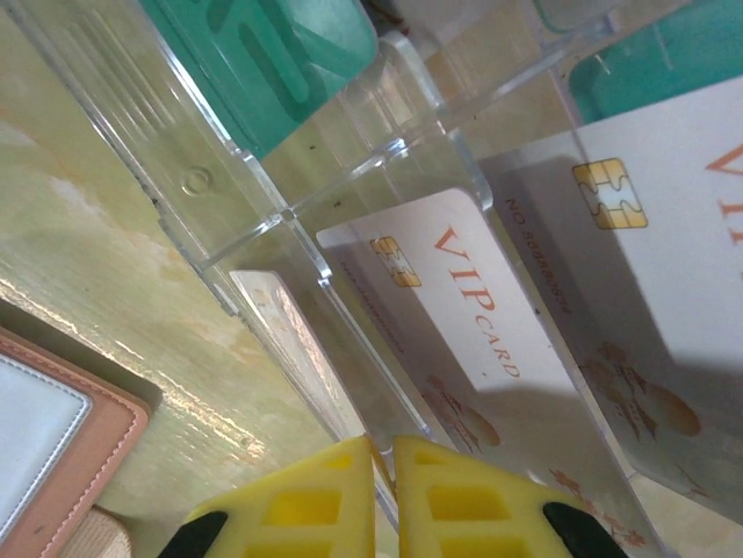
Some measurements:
How far the fingers are from the teal credit card at (267, 61)? Report lengths in inches. Roughly is fine. Number only.
3
